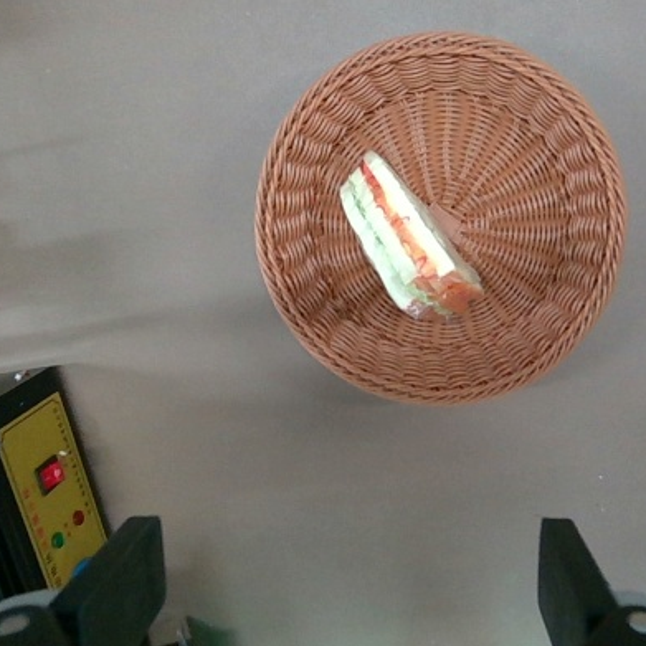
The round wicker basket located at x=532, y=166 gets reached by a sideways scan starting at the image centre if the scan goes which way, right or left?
right
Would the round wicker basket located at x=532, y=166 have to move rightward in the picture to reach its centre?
no
